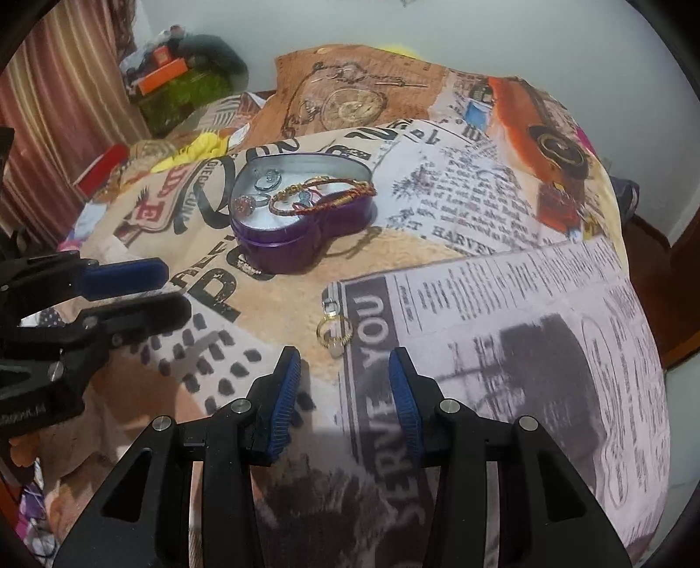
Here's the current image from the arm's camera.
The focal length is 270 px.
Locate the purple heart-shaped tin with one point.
(280, 245)
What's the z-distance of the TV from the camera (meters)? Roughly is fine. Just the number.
no TV visible
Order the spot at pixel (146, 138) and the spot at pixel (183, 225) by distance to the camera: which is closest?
spot at pixel (183, 225)
